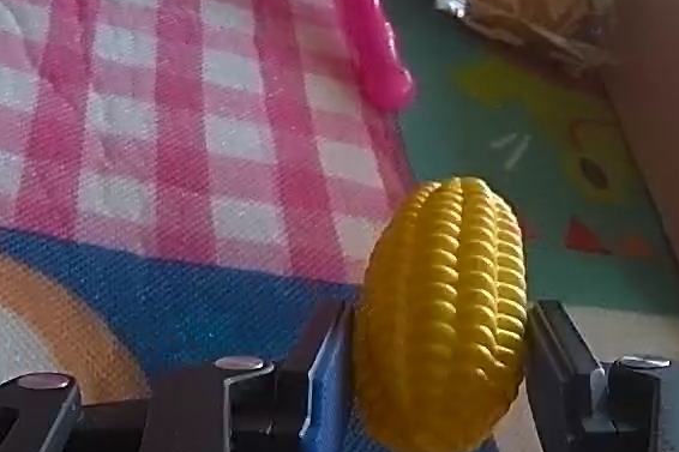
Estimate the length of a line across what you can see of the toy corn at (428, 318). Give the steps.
True size ≈ 2.7 cm
Opposite edges: (353, 318), (527, 318)
Size in pixels = 527 - 353 = 174 px
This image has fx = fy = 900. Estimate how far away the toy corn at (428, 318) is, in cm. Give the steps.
Distance from the camera = focal length × true size / size in pixels = 900 × 2.7 / 174 = 14.0 cm
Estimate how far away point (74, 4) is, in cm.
23.7
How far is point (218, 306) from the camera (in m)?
0.183
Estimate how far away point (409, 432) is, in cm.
12.4
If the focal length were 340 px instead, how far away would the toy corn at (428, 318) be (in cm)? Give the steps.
Distance from the camera = focal length × true size / size in pixels = 340 × 2.7 / 174 = 5.3 cm
